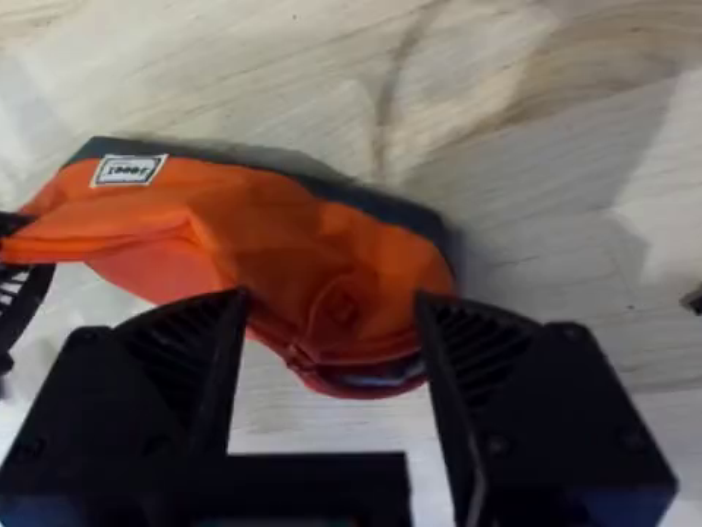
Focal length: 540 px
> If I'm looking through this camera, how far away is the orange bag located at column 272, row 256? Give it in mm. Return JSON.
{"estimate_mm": 216}
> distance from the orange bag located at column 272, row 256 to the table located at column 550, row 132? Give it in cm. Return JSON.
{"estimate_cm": 13.3}
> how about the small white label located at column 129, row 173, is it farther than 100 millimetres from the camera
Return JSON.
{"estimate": true}
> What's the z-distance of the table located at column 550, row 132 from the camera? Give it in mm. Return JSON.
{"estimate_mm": 238}
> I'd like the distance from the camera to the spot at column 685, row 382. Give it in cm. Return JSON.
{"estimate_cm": 25.0}
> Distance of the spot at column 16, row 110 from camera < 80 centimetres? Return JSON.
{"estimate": true}
